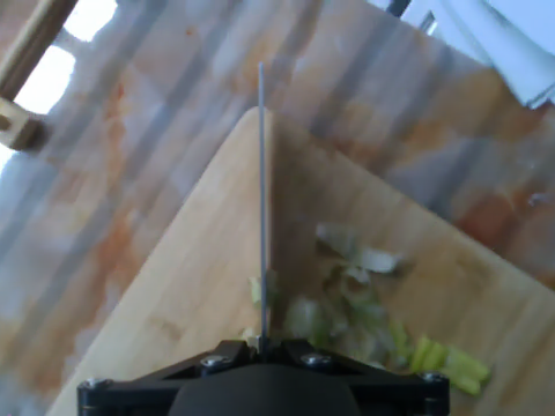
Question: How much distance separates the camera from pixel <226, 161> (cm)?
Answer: 28.2 cm

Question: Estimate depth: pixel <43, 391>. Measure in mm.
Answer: 302 mm

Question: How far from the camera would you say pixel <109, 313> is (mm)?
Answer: 301 mm

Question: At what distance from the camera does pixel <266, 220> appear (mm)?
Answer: 281 mm

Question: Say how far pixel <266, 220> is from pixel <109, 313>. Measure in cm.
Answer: 10.7 cm

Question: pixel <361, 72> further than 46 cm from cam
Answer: no

